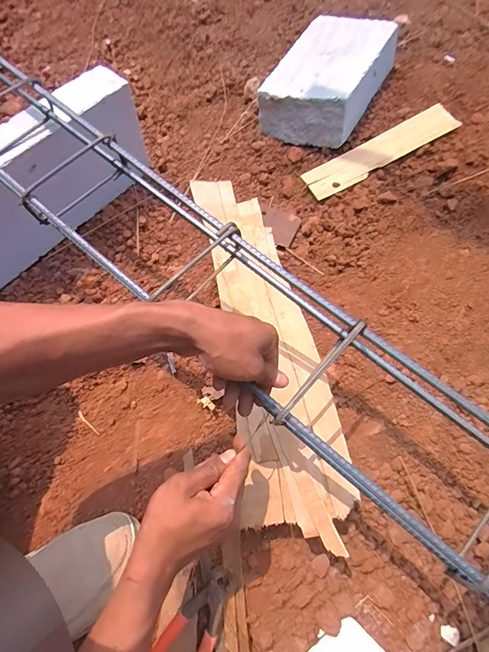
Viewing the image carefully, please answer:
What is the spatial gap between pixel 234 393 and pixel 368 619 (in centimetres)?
34.5

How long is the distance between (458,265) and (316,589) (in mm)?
548

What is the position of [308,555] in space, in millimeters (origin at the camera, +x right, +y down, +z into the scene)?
(81, 291, 486)

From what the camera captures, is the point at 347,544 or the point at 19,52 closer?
the point at 347,544

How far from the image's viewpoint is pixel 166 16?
3.219ft

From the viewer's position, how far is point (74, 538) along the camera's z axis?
0.492 meters

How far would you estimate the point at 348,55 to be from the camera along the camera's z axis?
79.7cm

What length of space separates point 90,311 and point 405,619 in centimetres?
52.5

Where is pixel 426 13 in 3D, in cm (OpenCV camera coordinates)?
(48.1, -82.4, 101.2)

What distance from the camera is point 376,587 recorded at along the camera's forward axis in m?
0.485

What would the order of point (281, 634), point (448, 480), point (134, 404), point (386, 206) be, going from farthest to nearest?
point (386, 206) > point (134, 404) > point (448, 480) > point (281, 634)

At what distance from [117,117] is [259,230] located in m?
0.318

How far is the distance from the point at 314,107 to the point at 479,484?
728mm

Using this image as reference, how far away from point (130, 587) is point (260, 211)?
2.126ft

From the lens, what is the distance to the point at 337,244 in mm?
728

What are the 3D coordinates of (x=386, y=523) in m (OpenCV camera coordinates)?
(0.187, 0.259, 0.505)

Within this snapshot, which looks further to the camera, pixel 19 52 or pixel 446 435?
pixel 19 52

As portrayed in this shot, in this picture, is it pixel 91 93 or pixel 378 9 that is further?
pixel 378 9

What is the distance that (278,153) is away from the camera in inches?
33.43

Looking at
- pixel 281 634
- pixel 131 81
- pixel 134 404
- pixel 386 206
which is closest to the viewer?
pixel 281 634

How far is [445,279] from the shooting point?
0.645 m

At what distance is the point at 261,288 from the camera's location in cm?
65.9

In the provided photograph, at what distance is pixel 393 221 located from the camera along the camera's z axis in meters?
0.708
